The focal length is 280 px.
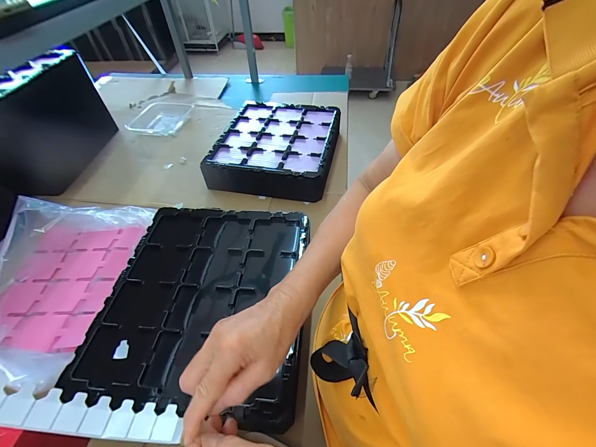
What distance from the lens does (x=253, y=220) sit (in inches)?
23.75

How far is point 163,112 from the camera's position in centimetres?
112.7

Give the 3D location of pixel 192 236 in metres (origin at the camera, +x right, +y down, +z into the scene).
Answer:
(-0.218, 0.026, 0.584)

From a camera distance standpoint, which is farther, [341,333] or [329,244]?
[329,244]

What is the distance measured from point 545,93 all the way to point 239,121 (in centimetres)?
89.4

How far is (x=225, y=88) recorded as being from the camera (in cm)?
130.7

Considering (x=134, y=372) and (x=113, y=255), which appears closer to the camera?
(x=134, y=372)

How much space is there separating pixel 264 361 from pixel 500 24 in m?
0.319

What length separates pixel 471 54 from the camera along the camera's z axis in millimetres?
208

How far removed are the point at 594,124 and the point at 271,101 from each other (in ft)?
3.910

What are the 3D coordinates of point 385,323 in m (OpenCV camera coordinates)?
(0.064, 0.073, 0.206)

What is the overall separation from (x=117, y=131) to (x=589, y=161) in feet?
4.166

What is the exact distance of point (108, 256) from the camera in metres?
0.684

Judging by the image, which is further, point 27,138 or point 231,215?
point 27,138

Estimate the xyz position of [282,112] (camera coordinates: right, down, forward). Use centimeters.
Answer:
(-5.4, -37.3, 95.4)

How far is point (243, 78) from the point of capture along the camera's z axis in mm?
1357

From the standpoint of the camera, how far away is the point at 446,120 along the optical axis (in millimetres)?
210

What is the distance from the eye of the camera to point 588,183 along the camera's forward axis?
0.135 m

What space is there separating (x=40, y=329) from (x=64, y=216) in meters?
0.255

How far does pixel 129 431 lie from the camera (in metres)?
0.253

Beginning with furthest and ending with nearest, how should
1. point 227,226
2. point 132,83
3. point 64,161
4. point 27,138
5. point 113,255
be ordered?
point 132,83, point 64,161, point 27,138, point 113,255, point 227,226

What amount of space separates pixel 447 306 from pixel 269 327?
16.1cm

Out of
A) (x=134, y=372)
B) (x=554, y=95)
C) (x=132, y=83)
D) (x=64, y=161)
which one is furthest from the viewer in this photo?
(x=132, y=83)
